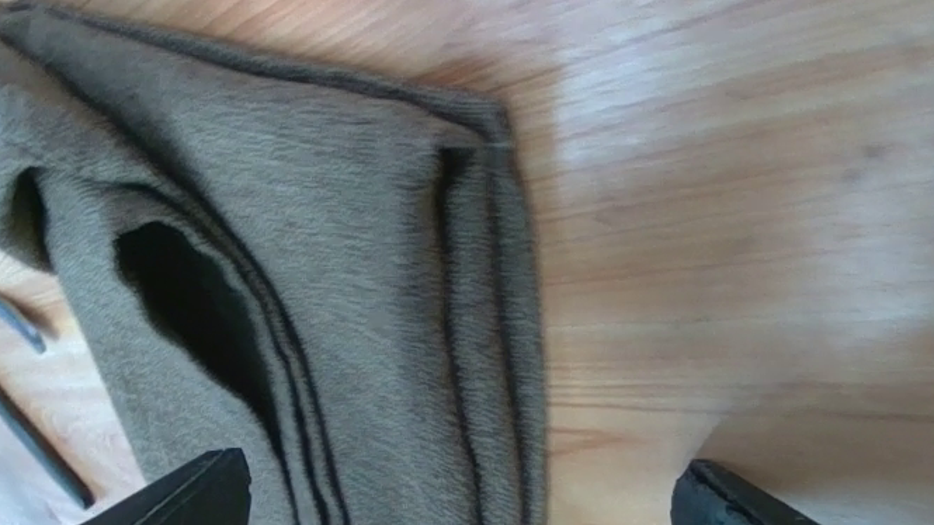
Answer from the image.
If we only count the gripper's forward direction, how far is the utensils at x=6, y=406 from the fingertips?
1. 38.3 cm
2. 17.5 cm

2

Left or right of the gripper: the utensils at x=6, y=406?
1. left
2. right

1

